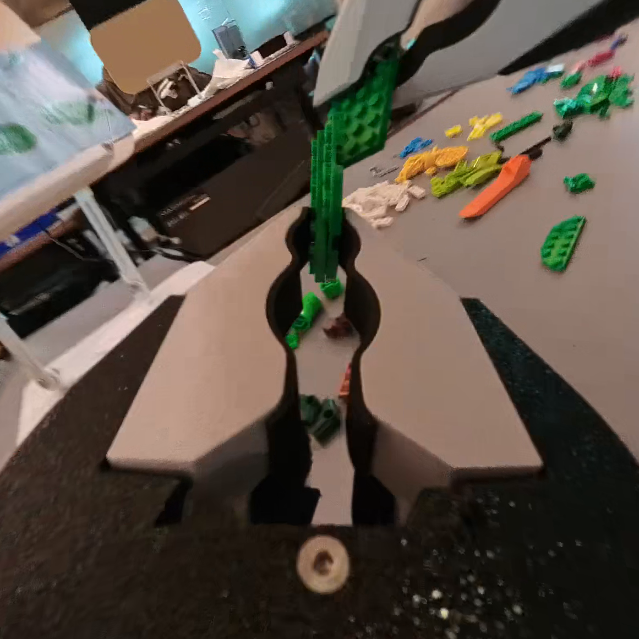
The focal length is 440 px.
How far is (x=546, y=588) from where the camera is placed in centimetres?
5.3

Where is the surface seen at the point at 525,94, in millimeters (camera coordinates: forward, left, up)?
(456, -226, 250)

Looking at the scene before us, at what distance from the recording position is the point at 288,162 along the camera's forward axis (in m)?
0.648

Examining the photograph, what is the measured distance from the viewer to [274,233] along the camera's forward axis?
0.374 feet

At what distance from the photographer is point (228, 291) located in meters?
0.097

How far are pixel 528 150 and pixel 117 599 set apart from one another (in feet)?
1.299

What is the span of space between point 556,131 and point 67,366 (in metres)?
0.510

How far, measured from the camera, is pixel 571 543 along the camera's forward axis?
60 mm

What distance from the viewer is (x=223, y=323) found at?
89 mm

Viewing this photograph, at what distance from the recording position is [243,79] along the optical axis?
5.212ft

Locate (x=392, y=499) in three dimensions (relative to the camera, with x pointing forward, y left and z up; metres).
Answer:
(0.189, -0.029, -0.069)

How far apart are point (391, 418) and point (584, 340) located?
0.164 m

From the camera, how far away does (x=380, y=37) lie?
134mm

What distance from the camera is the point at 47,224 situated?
1.675 m

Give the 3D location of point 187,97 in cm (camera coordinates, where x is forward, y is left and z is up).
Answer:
(166.4, 53.1, 90.0)
